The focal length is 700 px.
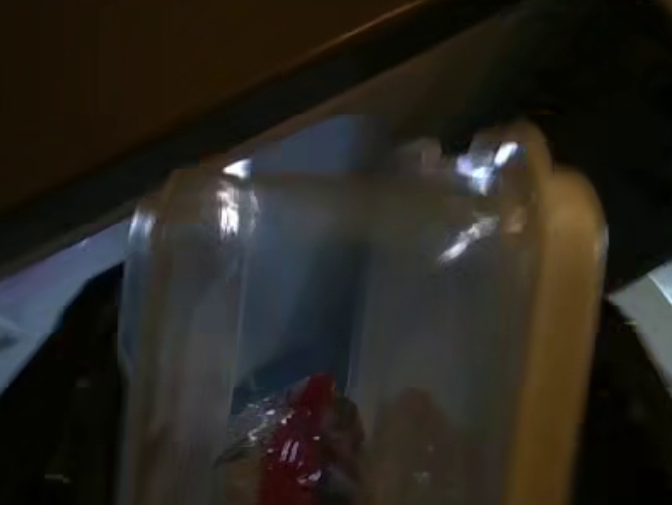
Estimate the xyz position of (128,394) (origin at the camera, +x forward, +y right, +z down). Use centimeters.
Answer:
(7.9, -2.4, 1.6)

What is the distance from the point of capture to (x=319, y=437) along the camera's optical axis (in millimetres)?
86

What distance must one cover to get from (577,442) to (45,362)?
59 millimetres

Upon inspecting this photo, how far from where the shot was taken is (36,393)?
0.240 feet

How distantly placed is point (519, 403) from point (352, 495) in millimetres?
27

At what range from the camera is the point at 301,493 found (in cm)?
8.4

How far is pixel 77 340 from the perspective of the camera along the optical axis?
0.08 m

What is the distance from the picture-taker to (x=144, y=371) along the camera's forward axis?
0.258 ft

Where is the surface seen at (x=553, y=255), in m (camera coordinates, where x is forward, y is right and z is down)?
(0.070, 0.021, 0.000)

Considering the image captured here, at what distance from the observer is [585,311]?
2.79 inches

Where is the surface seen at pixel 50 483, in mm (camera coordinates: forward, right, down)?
(68, -28, 23)

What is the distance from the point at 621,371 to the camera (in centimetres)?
7.5

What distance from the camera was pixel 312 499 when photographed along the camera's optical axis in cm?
8.4

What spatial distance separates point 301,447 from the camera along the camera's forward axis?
8.5cm
